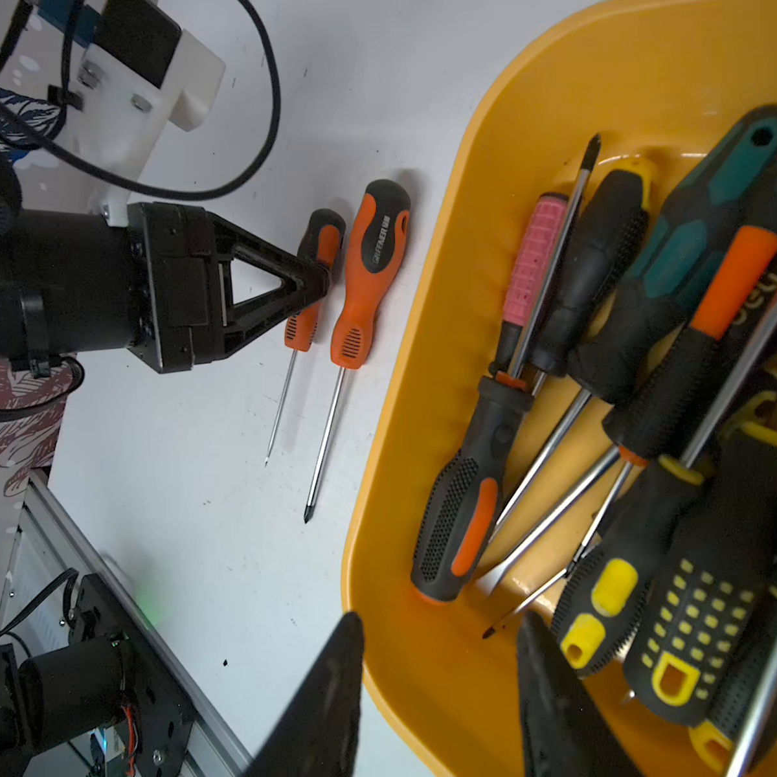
what's the in-plane offset to the screwdriver at [377, 233] from the tool tip's line
Left: 1.2in / up: 2.0in.
Forward distance along the gripper's pointing direction, fingertips to the screwdriver at [377, 233]?
Around 7.0in.
